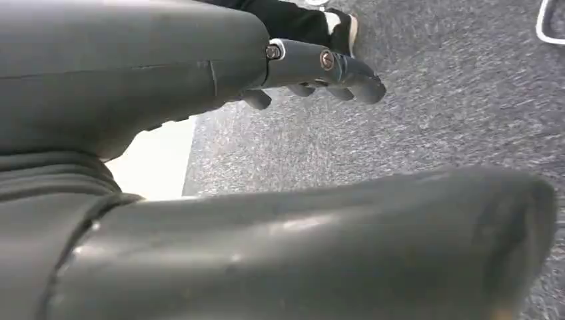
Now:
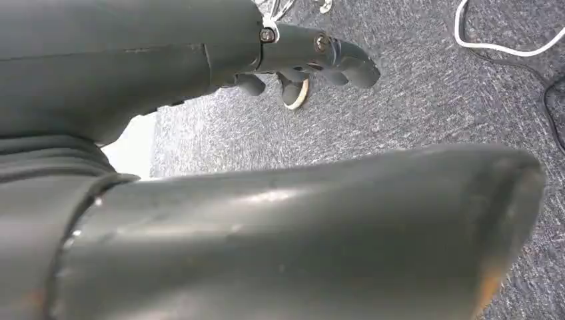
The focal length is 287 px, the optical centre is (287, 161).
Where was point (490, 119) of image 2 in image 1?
[563, 130]
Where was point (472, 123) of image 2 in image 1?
[540, 133]
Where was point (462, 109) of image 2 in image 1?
[530, 114]
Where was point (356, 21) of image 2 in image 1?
[419, 5]
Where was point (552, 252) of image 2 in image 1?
out of view
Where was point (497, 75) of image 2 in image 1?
out of view
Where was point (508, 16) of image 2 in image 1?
out of view
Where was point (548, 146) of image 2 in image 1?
out of view
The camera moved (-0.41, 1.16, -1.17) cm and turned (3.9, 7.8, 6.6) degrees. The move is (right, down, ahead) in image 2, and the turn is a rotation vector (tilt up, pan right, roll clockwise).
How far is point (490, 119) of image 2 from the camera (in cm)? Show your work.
Same point in image 1: (563, 130)
Lens distortion: small
With the camera's turn undone = (563, 130) rotated by (-3.9, -7.8, -6.6) degrees = (491, 126)
Shift in y = 126 - 119 = 7 px, too small to triangulate
Depth ~ 40.3 cm
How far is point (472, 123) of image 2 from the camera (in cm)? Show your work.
Same point in image 1: (540, 133)
Lens distortion: small
With the camera's turn undone = (540, 133) rotated by (-3.9, -7.8, -6.6) degrees = (473, 131)
Shift in y = 131 - 123 = 8 px, too small to triangulate
Depth ~ 41.7 cm
